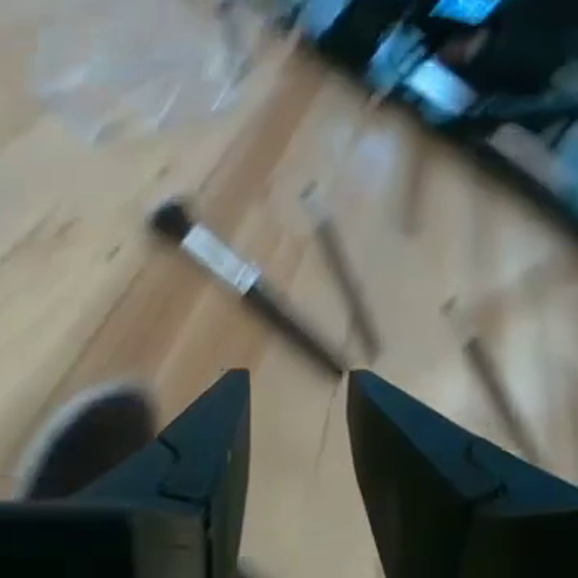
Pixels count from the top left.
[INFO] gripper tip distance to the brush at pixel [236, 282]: 8.3 inches
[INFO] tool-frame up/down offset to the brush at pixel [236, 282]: 1.6 inches down
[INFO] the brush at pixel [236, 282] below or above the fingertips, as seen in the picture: above
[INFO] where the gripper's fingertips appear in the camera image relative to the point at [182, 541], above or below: above
